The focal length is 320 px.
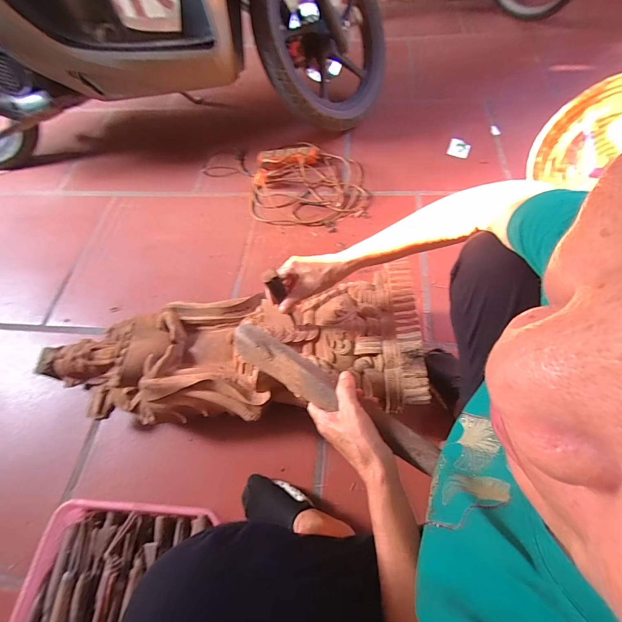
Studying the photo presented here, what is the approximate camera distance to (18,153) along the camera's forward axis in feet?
3.846

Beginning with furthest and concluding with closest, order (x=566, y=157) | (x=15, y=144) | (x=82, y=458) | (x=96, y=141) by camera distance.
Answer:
(x=96, y=141) → (x=15, y=144) → (x=566, y=157) → (x=82, y=458)

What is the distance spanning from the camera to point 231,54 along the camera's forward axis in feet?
2.806

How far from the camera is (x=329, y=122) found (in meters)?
1.060

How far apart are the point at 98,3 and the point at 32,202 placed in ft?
2.162

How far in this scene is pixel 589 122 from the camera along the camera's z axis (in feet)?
2.945

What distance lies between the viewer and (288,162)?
1.053m

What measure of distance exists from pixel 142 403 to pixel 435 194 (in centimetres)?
96.8

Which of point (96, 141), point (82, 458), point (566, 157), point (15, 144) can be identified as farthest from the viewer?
point (96, 141)

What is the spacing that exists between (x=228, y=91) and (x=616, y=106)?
1.249 metres

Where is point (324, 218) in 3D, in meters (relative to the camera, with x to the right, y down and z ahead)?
(0.042, -0.284, 0.978)

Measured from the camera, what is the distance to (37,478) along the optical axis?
2.346 ft

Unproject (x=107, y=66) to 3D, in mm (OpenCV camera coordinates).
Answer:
(-537, -647, 853)

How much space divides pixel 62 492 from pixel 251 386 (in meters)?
0.479

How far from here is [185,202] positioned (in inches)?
41.31

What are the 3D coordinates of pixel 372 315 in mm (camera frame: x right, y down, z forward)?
(115, 8, 587)

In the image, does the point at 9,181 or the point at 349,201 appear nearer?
the point at 349,201

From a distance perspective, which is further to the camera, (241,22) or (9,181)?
(9,181)

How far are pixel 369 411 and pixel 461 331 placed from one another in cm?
16.0

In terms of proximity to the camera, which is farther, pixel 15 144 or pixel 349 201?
pixel 15 144

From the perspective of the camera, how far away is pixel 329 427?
15.60 inches

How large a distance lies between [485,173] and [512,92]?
49.6 cm

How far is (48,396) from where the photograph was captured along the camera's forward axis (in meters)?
0.793
